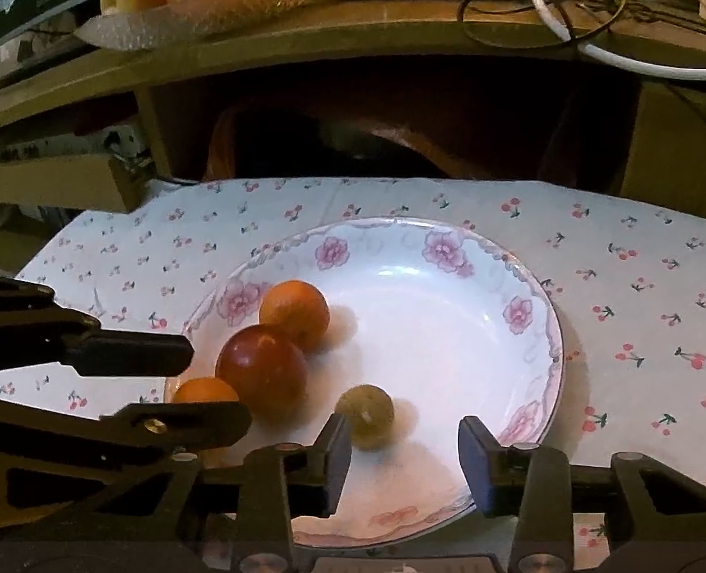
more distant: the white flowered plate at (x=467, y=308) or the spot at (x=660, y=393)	white flowered plate at (x=467, y=308)
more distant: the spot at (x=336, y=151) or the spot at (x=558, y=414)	spot at (x=336, y=151)
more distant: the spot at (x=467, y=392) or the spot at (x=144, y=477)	spot at (x=467, y=392)
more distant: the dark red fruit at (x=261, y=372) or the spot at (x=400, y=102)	spot at (x=400, y=102)
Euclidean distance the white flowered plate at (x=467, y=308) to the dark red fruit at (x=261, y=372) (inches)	4.2
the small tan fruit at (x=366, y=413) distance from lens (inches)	7.4
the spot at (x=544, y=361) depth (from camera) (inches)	7.2
